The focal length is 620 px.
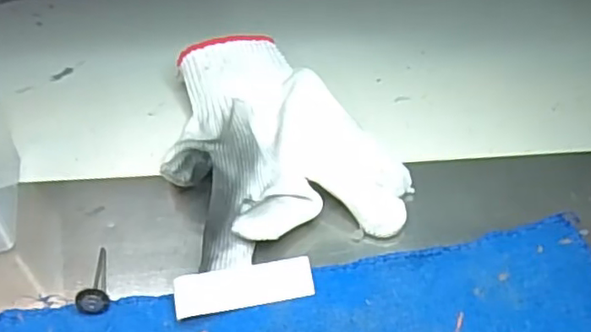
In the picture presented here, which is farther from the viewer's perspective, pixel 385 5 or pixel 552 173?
pixel 385 5

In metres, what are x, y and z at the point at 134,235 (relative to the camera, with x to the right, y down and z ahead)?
(-0.087, 0.038, 0.333)

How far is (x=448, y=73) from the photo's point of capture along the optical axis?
42.6cm

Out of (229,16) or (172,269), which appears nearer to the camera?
(172,269)

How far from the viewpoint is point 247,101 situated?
1.249 ft

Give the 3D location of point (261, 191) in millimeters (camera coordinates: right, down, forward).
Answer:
(-18, 14, 337)

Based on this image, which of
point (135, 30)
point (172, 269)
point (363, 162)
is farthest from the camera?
point (135, 30)

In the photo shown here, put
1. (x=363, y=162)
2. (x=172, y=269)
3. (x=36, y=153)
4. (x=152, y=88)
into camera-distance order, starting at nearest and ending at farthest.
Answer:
(x=172, y=269), (x=363, y=162), (x=36, y=153), (x=152, y=88)

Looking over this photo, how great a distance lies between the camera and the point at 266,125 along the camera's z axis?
37.6 cm

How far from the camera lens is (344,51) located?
1.481 feet

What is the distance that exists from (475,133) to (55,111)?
271 mm

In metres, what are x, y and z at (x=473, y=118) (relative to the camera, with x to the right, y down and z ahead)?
(0.111, -0.029, 0.391)

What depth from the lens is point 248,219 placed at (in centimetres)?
31.1

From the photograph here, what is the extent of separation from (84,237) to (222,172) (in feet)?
0.27

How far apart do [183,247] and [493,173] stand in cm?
17.8

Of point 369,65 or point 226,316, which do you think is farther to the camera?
point 369,65

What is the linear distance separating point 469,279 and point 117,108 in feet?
0.82

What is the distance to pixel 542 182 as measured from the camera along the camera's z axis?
0.35m

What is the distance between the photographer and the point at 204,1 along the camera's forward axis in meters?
0.51

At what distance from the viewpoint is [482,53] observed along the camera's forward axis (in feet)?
1.44

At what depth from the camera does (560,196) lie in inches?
13.44

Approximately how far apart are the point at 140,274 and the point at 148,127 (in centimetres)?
11.9

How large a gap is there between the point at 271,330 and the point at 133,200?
0.396ft
